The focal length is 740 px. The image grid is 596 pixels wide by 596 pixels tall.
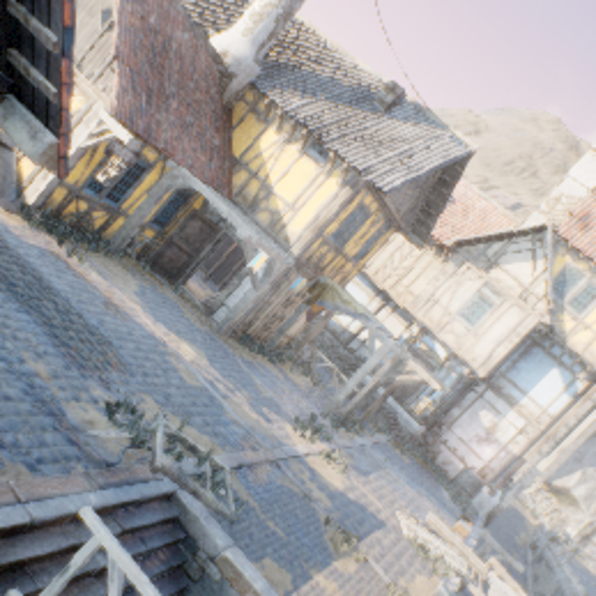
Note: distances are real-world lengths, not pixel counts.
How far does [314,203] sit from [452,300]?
1104 centimetres

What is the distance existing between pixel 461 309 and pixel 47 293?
19997 millimetres

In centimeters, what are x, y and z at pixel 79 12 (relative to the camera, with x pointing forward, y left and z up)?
(1603, 489, 635)

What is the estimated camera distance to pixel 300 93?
21.4 m

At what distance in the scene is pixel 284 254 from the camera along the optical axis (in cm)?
1962

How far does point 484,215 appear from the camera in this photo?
107 ft

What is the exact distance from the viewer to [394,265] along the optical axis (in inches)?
1261

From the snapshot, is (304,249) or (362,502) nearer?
(362,502)

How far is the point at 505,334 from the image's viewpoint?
2875 cm

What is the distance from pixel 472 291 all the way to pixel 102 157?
688 inches

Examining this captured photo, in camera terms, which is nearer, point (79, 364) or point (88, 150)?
point (79, 364)

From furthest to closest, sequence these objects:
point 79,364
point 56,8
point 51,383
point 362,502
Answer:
1. point 362,502
2. point 79,364
3. point 51,383
4. point 56,8

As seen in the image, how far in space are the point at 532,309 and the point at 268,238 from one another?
13.1 meters

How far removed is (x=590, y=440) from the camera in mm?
64133

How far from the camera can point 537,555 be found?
121 feet

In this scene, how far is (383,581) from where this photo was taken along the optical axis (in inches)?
542

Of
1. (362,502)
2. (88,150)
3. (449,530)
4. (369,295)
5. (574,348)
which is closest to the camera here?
(88,150)

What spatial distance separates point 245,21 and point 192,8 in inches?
123

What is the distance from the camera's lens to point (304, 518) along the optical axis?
13316 millimetres

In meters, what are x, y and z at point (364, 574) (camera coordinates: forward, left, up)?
(13.31, -1.15, -4.94)

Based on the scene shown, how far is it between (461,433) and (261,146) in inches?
587

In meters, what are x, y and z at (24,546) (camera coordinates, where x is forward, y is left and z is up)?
(6.90, 2.65, -2.40)

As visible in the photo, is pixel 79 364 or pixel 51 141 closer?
pixel 51 141
